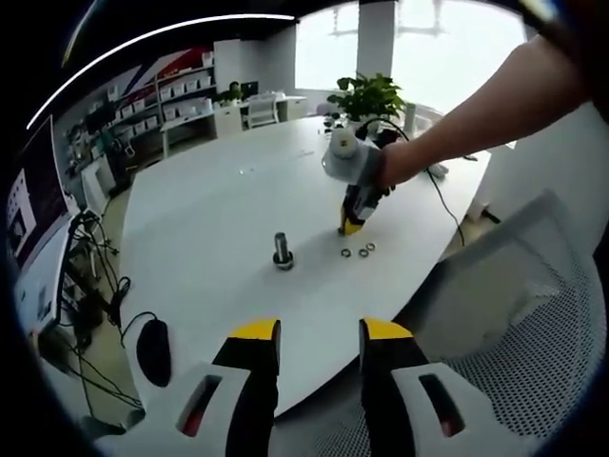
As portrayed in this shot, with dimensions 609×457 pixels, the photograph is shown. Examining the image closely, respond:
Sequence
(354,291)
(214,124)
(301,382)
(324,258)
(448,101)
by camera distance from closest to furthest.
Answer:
(301,382) < (354,291) < (324,258) < (448,101) < (214,124)

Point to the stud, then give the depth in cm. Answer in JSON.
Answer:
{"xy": [283, 249], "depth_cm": 31.5}

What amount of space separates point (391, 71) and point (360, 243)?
2.935m

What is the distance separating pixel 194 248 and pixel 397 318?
407 mm

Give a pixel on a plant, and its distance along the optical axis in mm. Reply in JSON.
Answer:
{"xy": [366, 94], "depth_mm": 832}

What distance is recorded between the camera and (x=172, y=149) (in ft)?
11.264

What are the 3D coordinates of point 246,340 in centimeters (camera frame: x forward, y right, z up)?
(8.0, -3.2, -5.2)

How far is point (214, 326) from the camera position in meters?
0.251

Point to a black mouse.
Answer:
(154, 350)

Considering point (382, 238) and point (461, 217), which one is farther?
point (461, 217)

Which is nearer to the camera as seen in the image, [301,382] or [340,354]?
[301,382]

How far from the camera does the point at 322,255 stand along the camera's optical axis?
1.191ft

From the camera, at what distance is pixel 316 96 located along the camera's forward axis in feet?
11.642

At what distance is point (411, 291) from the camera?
0.989ft

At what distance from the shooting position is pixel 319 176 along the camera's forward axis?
59.0 centimetres

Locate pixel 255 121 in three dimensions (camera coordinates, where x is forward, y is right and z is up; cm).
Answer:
(287.7, -100.0, 178.7)

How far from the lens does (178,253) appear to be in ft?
1.152

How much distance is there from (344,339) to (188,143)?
193.61 inches

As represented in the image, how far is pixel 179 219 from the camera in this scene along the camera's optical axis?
1.431 ft

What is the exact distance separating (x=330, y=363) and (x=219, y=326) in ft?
0.558

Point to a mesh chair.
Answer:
(533, 314)
